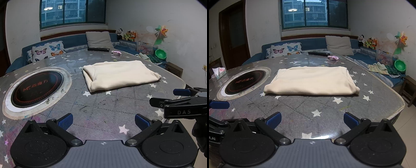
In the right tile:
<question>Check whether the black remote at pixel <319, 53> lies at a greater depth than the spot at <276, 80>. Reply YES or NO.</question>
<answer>YES</answer>
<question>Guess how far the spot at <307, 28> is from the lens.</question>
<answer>218.3 centimeters</answer>
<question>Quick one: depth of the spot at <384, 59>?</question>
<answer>129.4 centimeters</answer>
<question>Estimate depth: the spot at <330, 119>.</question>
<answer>19.2 centimeters</answer>
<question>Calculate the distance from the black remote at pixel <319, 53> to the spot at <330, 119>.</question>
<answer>53.8 centimeters</answer>
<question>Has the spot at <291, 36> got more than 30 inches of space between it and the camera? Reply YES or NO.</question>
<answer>YES</answer>
